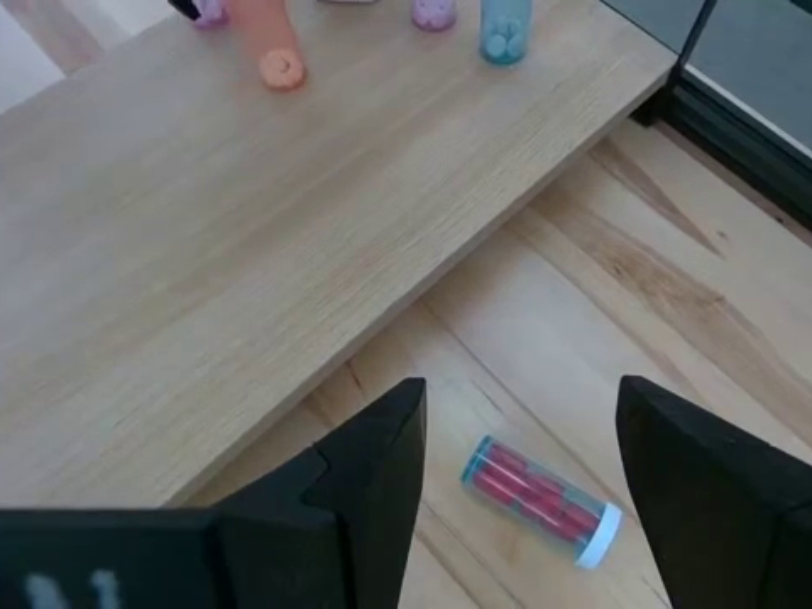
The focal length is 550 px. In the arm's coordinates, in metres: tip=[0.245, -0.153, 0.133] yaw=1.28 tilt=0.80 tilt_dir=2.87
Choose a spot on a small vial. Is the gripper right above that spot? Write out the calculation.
Small vial: pixel (576, 518)
Going straight down, the gripper lands at: (504, 486)
Gap right in the image ~ 0.028 m
Gap up in the image ~ -0.013 m
Image right, in the arm's axes = (cos(yaw), sin(yaw)) = (cos(1.28), sin(1.28)) = (0.287, 0.958)
Image up, in the arm's axes = (-sin(yaw), cos(yaw)) = (-0.958, 0.287)
Move = gap right * image right + gap up * image up = 0.028 * (0.287, 0.958) + (-0.013) * (-0.958, 0.287) = (0.020, 0.023) m
Goal = tip + move = (0.245, -0.153) + (0.020, 0.023) = (0.265, -0.130) m
Length of the move = sqrt(0.020**2 + 0.023**2) = 0.030 m
Lined up (within 0.02 m)? 0.030 >= 0.02, so no
